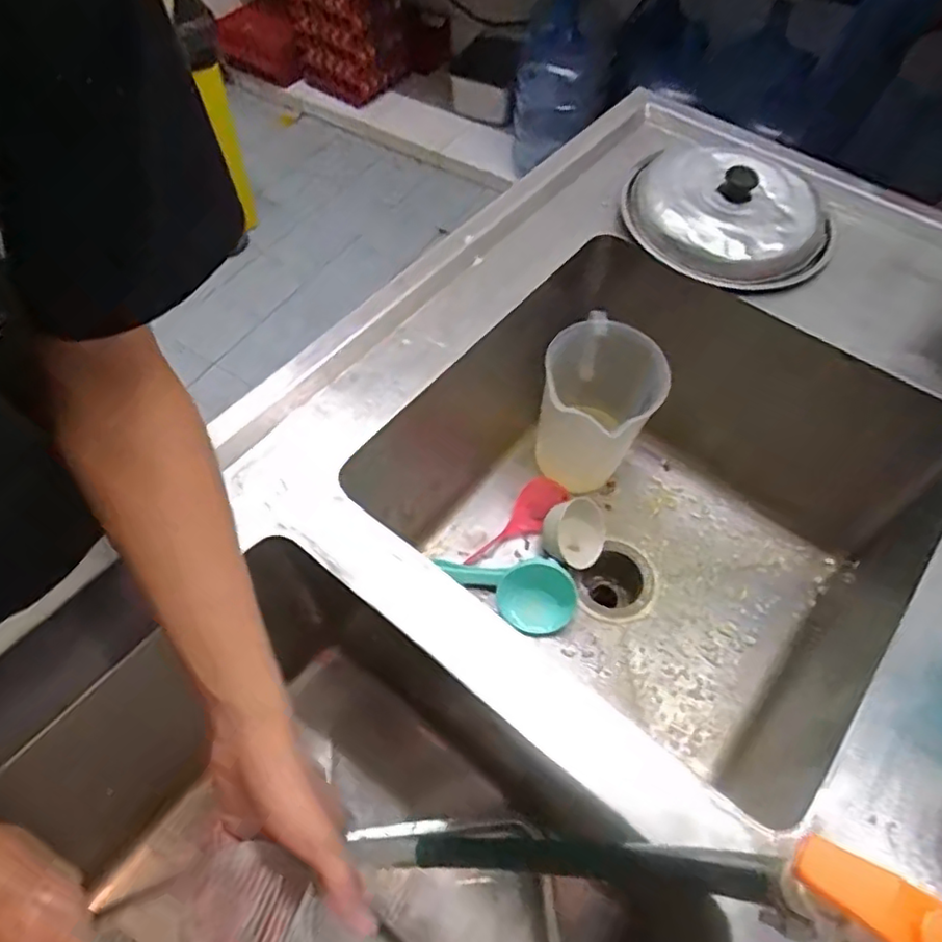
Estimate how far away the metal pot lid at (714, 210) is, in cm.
75.8
